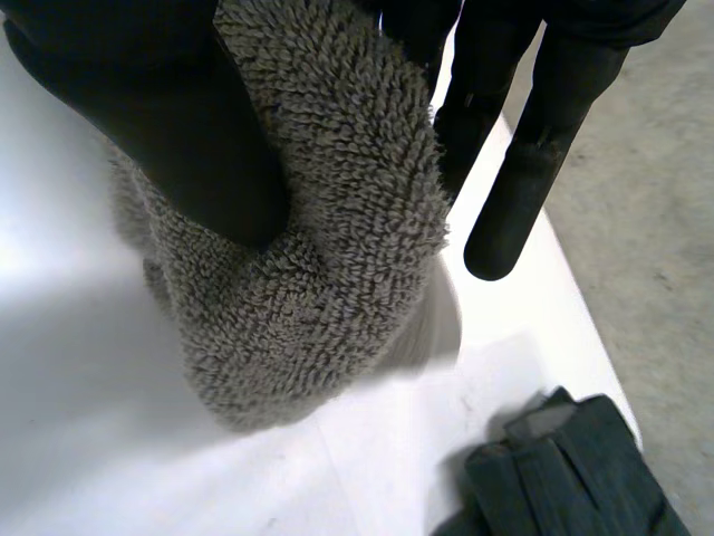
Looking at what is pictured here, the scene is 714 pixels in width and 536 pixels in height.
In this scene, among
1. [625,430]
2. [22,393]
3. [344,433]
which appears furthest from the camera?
[625,430]

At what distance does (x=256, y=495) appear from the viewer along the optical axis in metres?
0.244

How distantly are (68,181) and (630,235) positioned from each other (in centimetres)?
66.8

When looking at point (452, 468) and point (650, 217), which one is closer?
point (452, 468)

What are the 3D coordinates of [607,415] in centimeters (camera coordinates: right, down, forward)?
(23.2, 13.8, 39.8)

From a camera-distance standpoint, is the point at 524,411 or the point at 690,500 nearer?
the point at 524,411

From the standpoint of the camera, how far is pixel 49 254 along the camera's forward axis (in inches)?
8.47

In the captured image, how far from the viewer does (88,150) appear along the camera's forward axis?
245 mm

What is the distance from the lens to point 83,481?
0.198 metres

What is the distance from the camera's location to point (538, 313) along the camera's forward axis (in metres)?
0.547

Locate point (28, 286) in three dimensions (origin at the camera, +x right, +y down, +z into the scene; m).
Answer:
(-0.153, 0.010, 0.205)

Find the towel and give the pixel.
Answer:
(312, 257)

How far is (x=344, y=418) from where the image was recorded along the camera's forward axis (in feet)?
0.984

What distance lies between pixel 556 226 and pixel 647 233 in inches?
4.85

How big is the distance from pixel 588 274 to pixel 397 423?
0.481 metres

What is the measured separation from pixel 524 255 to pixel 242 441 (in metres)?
0.459

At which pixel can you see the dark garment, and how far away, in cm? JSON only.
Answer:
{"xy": [568, 468], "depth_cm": 30.6}

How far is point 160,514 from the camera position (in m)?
0.213

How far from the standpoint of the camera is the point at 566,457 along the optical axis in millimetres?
317
